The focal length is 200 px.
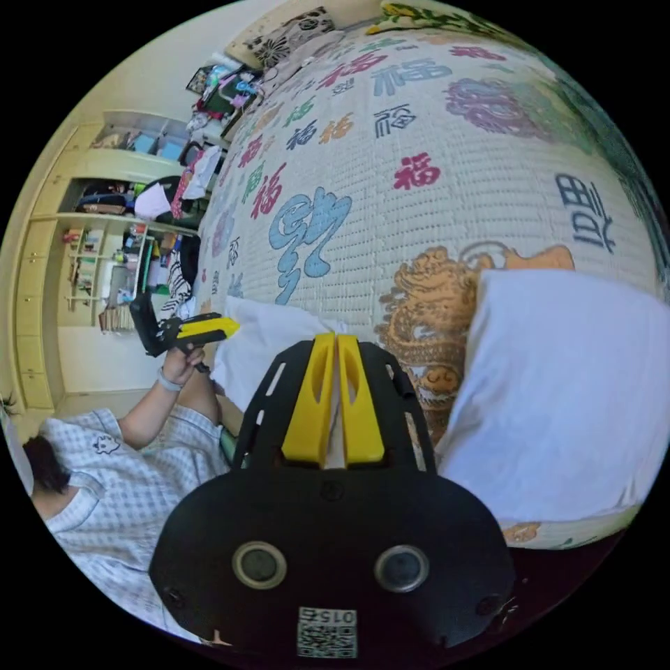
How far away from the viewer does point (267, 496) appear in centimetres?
4.2

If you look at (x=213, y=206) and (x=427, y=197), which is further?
(x=213, y=206)

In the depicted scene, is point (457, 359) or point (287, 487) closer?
point (287, 487)

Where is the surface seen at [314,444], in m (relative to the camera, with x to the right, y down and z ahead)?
(-0.008, 0.035, 0.061)

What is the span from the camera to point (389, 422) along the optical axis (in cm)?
6.8

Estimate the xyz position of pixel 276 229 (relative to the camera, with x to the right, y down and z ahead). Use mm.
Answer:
(-84, -156, 244)

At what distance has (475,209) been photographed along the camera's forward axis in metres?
0.10

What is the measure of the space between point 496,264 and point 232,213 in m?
0.53

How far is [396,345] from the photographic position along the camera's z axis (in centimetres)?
14.1

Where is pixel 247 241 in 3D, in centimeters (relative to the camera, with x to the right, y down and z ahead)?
(-15.9, -17.8, 30.5)

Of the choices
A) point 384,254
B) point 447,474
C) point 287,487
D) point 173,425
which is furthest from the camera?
point 173,425

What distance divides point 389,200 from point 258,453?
0.636 feet

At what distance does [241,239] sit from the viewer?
0.32 meters

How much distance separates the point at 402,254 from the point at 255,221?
0.28 metres

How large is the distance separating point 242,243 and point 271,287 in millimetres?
159

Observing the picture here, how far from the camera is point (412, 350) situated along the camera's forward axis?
0.438 ft

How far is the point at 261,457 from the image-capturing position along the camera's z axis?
56mm

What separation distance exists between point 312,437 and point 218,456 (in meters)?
0.50

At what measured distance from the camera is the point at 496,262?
0.314ft

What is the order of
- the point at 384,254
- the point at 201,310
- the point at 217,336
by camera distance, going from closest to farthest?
1. the point at 384,254
2. the point at 217,336
3. the point at 201,310

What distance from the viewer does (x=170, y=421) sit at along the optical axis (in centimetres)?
40.9

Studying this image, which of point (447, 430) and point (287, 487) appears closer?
point (287, 487)

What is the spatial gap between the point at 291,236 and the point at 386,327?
0.17 m
